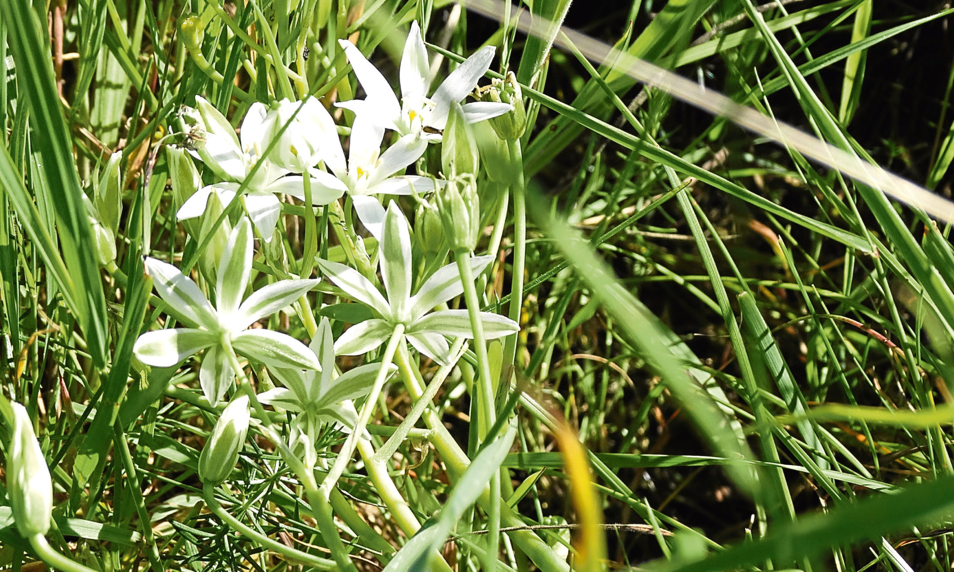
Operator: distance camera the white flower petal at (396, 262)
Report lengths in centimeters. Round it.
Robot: 17
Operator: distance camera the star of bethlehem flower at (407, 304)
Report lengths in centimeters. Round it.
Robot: 17
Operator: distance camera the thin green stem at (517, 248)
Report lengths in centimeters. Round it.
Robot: 19
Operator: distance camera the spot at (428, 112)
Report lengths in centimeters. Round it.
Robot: 19
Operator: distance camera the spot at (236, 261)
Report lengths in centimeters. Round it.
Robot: 16
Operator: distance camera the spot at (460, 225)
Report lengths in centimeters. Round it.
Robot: 15
